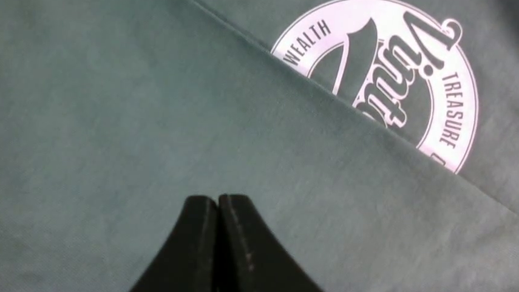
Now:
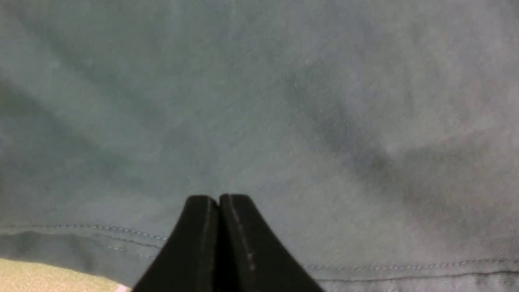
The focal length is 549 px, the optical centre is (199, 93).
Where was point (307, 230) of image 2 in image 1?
[294, 209]
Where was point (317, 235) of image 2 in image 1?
[302, 213]
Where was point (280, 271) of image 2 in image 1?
on the gripper
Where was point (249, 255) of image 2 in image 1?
on the gripper
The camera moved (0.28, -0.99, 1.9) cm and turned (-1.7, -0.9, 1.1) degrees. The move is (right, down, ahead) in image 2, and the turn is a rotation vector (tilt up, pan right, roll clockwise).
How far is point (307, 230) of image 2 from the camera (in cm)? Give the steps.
Same point in image 1: (294, 209)
Lens distortion: small
Without the rotation = (294, 209) rotated by (1.7, 0.9, -1.1) degrees = (304, 190)
Disparity in y = 190 - 230 = -40 px
Pixels from centre = 190 - 93 = 97 px
Depth = (focal length * move down - pixels from centre * move ahead) / disparity = (549 * (-0.99) - 97 * 1.9) / (-40) = (-543.51 - 184.3) / (-40) = -727.81 / (-40) = 18.2 cm
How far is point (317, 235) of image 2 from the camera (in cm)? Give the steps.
Same point in image 1: (302, 213)
Lens distortion: small
Without the rotation = (302, 213) rotated by (1.7, 0.9, -1.1) degrees = (312, 194)
Disparity in y = 194 - 235 = -41 px
Pixels from centre = 194 - 93 = 101 px
Depth = (focal length * move down - pixels from centre * move ahead) / disparity = (549 * (-0.99) - 101 * 1.9) / (-41) = (-543.51 - 191.9) / (-41) = -735.41 / (-41) = 17.9 cm
